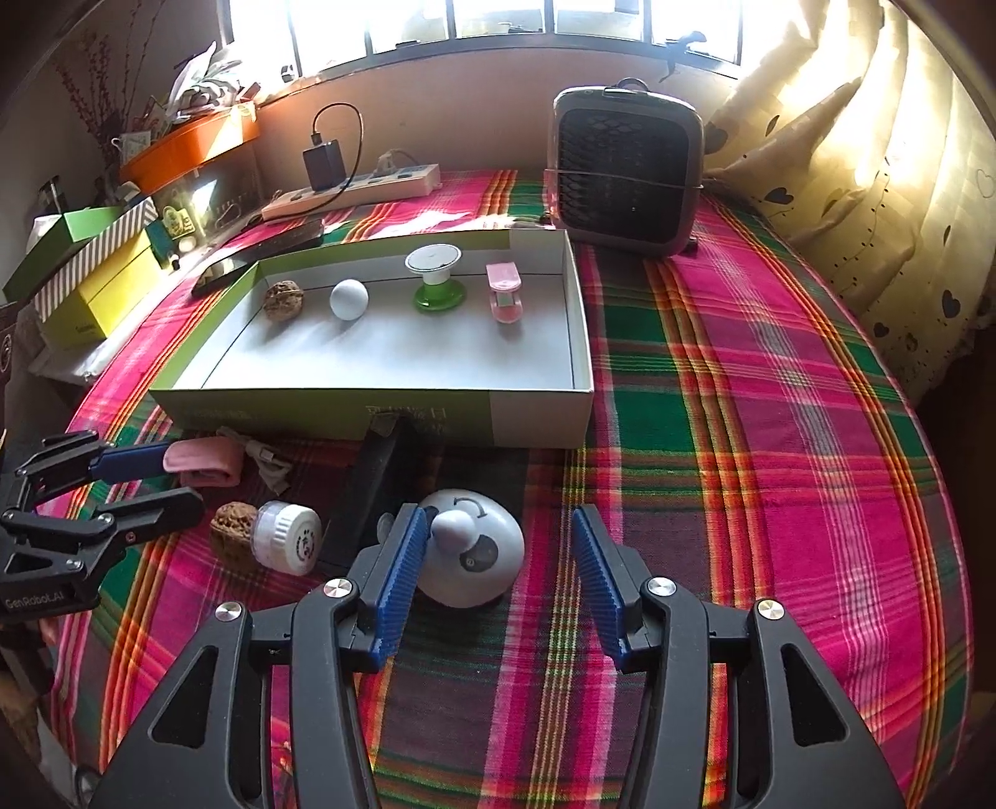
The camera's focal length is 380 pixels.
Operator: Looking at the white knob at x=454, y=532, how wide is it, in millimetres?
Robot: 13
Operator: How much distance separates the camera from the pink clip at x=503, y=276, in millimetres?
Robot: 207
